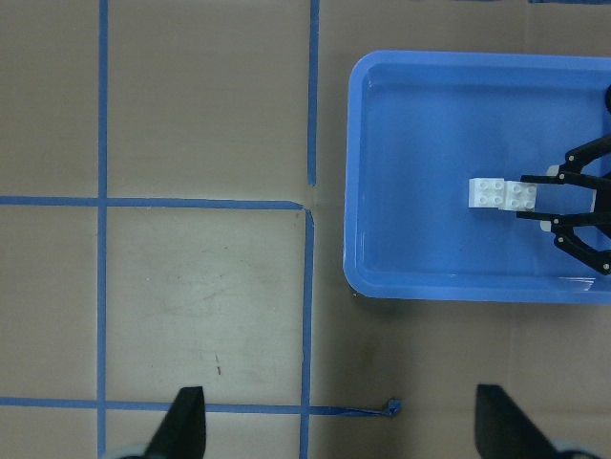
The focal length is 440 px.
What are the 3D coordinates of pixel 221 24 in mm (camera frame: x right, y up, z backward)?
(-98, 236, -505)

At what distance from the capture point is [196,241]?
516mm

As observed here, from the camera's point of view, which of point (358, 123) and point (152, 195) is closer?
point (358, 123)

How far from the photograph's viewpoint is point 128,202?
20.26 inches

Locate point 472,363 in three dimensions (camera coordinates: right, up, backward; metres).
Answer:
(0.192, -0.155, -0.518)

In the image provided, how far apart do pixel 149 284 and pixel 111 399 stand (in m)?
0.145

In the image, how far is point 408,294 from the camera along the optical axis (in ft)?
1.596

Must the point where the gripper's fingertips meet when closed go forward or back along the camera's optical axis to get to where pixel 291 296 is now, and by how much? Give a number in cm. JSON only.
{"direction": "forward", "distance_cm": 35.7}

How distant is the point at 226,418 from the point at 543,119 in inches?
19.89

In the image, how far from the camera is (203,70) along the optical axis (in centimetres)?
50.7

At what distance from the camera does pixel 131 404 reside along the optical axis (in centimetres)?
52.4

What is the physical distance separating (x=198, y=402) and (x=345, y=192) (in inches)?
15.54

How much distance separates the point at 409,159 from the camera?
0.508 meters

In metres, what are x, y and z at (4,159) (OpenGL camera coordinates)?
(-0.353, 0.084, -0.513)

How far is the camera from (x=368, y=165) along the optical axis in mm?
508

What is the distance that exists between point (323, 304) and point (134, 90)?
0.329 metres

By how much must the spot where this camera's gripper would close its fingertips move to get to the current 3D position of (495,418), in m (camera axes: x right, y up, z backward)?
(0.043, 0.003, 0.030)

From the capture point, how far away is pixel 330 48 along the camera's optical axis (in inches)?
19.86

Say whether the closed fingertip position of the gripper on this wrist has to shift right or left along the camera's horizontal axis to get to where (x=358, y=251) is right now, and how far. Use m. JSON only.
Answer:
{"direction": "right", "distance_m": 0.045}

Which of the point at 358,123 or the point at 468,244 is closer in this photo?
the point at 358,123

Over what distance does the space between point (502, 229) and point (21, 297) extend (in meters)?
0.568

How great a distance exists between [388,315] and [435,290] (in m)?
0.065

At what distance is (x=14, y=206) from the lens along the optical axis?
0.516 meters

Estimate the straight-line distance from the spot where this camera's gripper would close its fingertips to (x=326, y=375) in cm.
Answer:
37.7

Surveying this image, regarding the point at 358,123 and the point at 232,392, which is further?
the point at 232,392
